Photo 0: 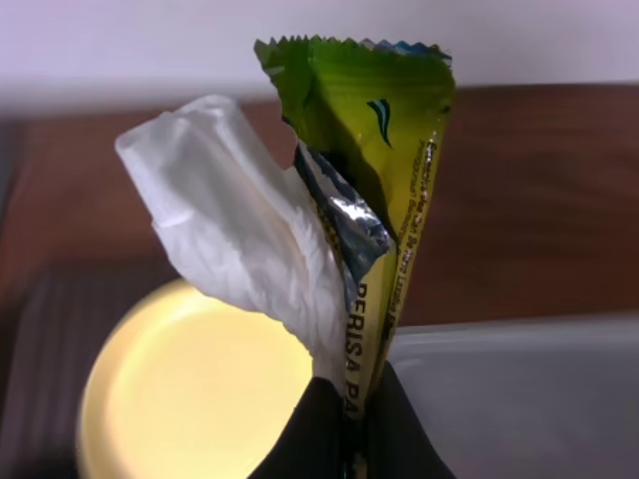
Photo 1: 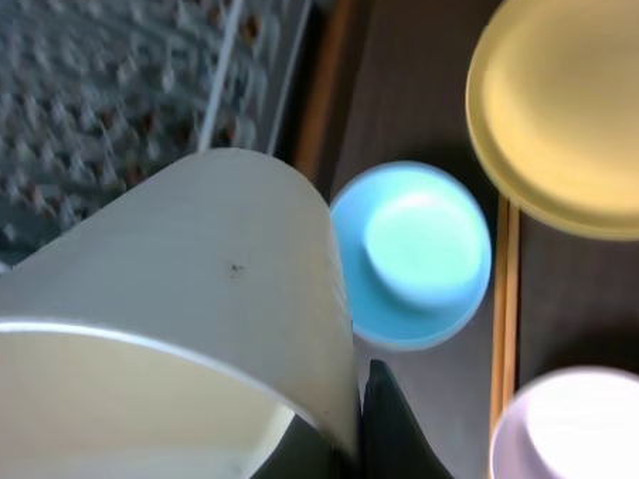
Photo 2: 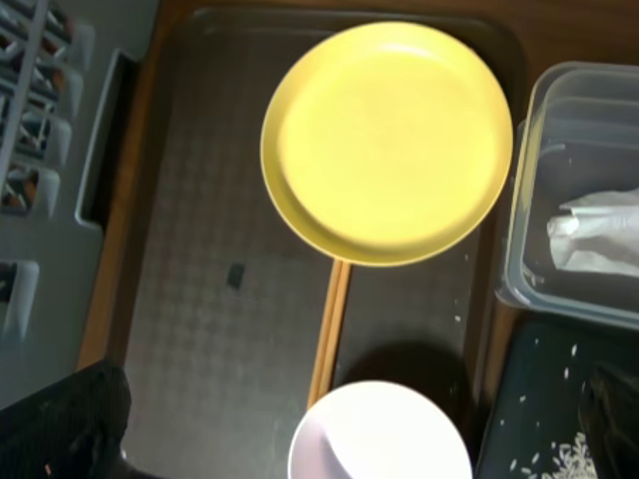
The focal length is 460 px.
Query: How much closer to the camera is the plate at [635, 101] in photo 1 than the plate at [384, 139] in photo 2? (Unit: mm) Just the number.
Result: 80
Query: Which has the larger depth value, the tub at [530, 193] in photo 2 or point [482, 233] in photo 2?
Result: point [482, 233] in photo 2
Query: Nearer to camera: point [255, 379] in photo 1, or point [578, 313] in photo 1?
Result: point [255, 379] in photo 1
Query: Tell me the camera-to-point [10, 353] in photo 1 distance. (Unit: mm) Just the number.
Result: 97
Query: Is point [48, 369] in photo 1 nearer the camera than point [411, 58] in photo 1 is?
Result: Yes
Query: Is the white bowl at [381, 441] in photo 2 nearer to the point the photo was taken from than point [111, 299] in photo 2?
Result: Yes
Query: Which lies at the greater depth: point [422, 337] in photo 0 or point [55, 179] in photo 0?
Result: point [55, 179] in photo 0
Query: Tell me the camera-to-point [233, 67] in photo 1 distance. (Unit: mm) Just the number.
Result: 321
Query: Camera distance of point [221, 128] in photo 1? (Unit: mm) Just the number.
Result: 329
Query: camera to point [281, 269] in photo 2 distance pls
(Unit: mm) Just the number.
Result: 370
